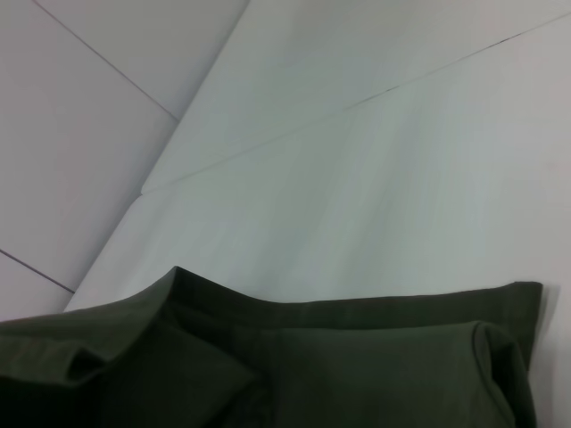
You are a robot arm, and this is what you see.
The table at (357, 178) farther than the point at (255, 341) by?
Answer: Approximately 6.7 centimetres.
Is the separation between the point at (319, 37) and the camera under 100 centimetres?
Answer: Yes.
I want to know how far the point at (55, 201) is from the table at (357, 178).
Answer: ~63.5 centimetres
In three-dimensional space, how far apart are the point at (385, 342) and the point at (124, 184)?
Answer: Looks like 78.1 centimetres.
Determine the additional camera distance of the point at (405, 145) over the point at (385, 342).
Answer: Just about 13.0 centimetres.
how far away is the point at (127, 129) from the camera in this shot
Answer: It's roughly 101.0 centimetres from the lens.
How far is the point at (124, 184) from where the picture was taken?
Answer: It's 100.0 centimetres away.
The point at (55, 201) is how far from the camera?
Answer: 92.0 centimetres from the camera.
